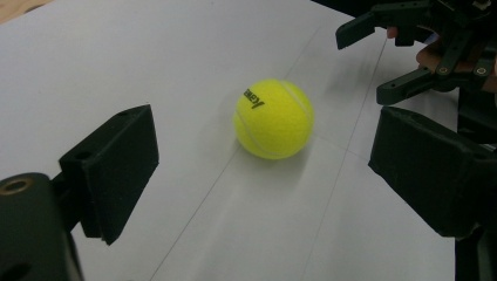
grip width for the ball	2.4 inches
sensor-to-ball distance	7.3 inches
